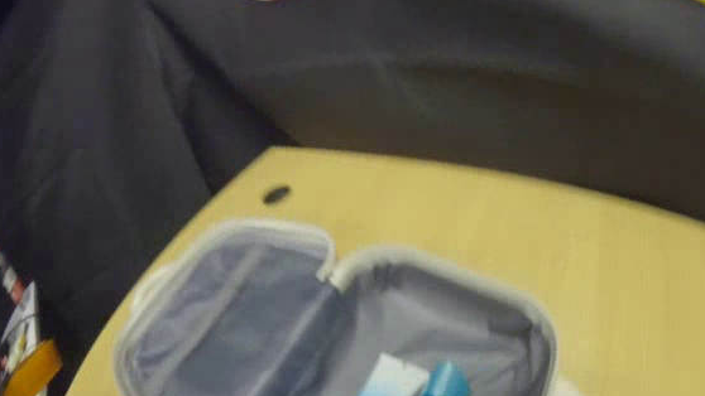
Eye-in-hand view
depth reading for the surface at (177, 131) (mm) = 730
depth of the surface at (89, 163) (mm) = 747
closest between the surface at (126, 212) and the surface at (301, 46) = surface at (301, 46)
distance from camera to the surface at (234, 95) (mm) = 697
